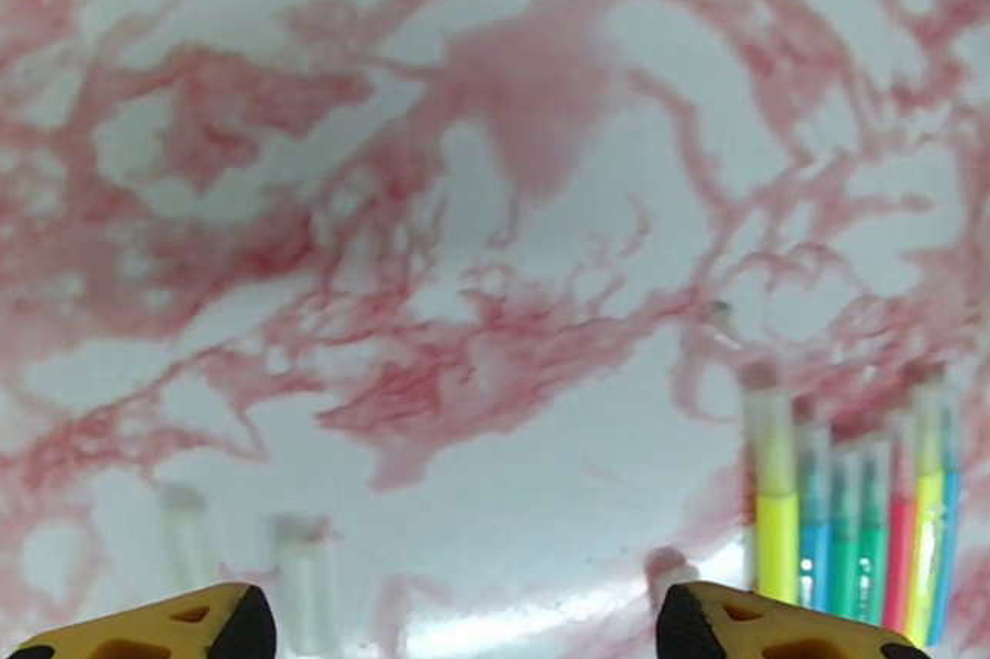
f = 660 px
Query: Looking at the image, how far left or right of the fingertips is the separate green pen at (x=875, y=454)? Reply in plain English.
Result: The sideways correction needed to align the end effector with the separate green pen at (x=875, y=454) is 14.7cm to the right.
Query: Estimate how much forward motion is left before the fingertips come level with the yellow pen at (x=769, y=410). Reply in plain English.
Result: Along the tool axis, the yellow pen at (x=769, y=410) sits beyond the tool tip by 9.8cm.
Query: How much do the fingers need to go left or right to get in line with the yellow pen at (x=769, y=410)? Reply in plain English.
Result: Lining my fingers up with the yellow pen at (x=769, y=410) takes a sideways move of 9.7cm to the right.
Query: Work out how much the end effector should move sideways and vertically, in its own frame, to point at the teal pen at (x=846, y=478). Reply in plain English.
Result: The sideways and vertical offset from the gripper's axis to the teal pen at (x=846, y=478) is 13.3cm to the right and 6.2cm down.
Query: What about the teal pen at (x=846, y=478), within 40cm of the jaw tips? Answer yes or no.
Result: yes
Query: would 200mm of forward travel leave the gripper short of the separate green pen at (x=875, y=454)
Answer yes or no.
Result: no
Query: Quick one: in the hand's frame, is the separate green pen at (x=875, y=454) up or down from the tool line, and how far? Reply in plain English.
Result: The TCP, moving up or down in the end effector's frame to center on the separate green pen at (x=875, y=454), needs to go 5.7cm down.
